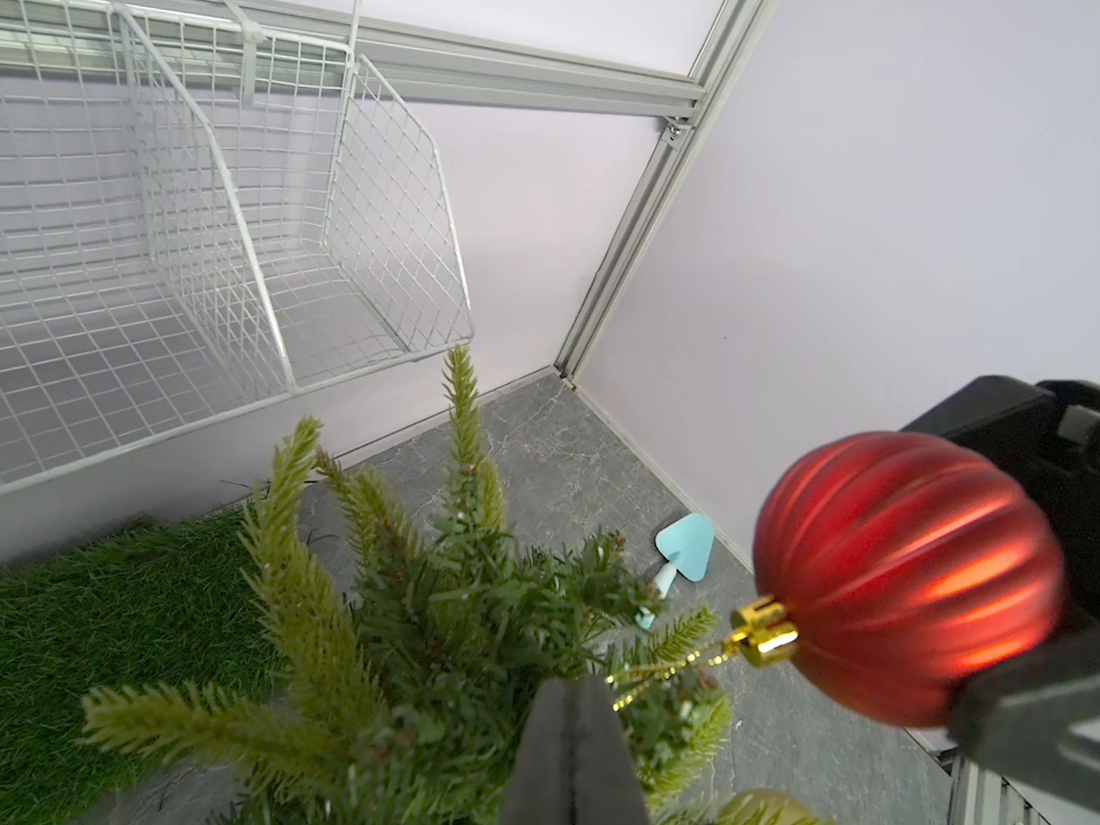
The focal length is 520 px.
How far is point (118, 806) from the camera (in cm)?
34.2
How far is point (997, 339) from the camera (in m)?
0.505
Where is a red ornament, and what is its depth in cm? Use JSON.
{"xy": [904, 542], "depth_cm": 9.1}
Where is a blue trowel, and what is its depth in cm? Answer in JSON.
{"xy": [684, 542], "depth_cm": 66.9}
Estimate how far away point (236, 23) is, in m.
0.244
